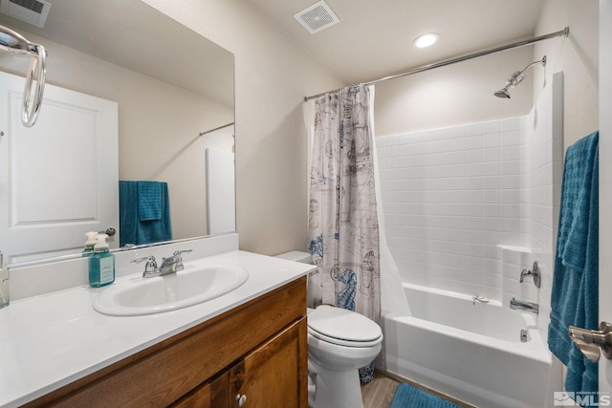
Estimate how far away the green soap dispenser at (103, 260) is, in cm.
87.9
